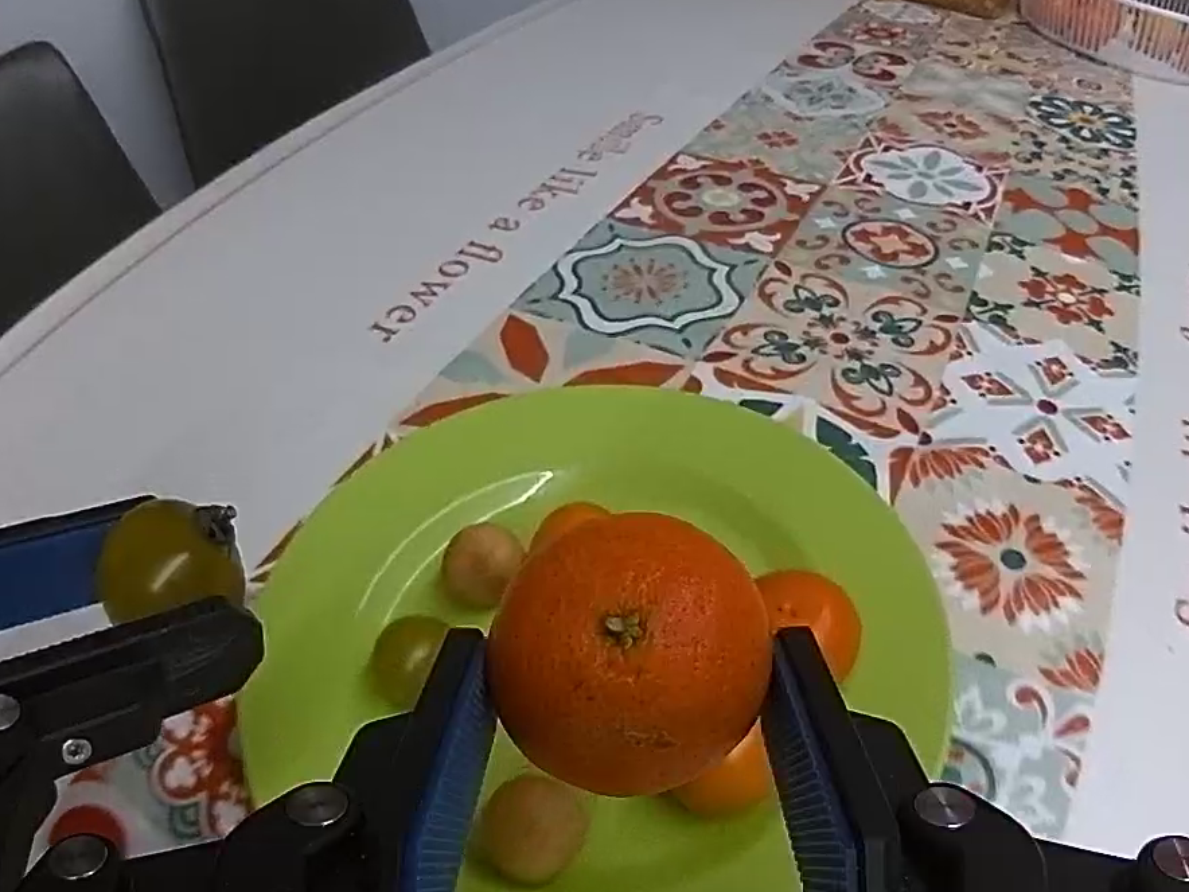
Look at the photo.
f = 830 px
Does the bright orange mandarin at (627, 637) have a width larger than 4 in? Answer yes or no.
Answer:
no
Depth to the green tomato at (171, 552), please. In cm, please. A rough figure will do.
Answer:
The depth is 13 cm.
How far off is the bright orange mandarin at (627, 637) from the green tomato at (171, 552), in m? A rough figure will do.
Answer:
They're about 0.08 m apart.
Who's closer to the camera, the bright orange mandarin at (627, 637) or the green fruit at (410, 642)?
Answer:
The bright orange mandarin, I think.
